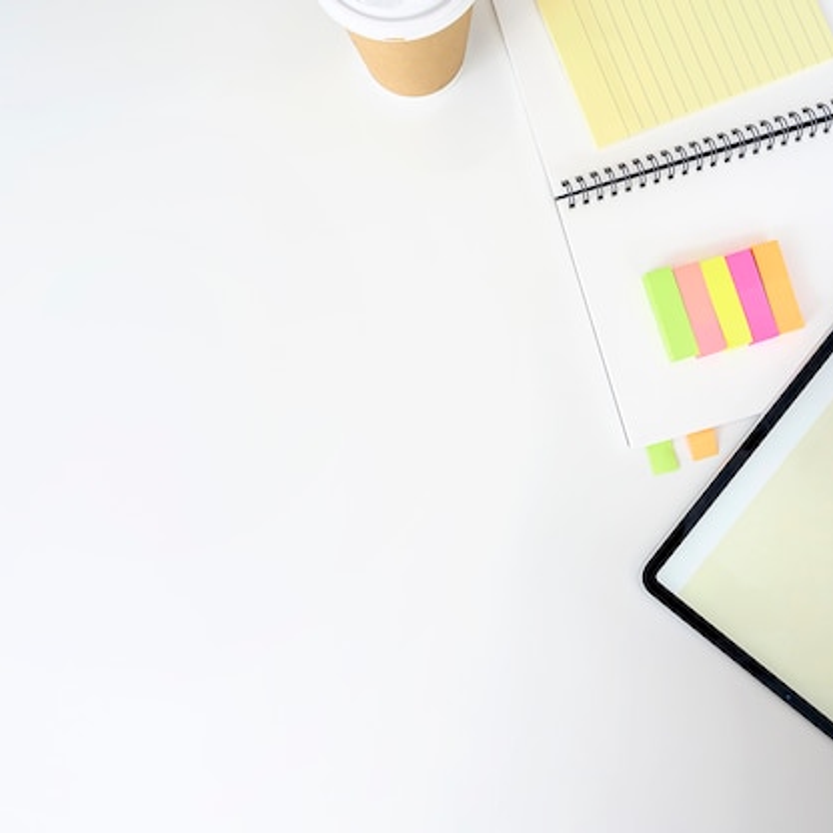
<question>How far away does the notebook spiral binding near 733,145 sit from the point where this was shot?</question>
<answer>~888 mm</answer>
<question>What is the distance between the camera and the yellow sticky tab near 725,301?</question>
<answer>~888 mm</answer>
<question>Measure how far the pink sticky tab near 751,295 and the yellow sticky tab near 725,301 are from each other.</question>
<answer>~15 mm</answer>
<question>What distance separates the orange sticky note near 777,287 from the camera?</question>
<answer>~890 mm</answer>
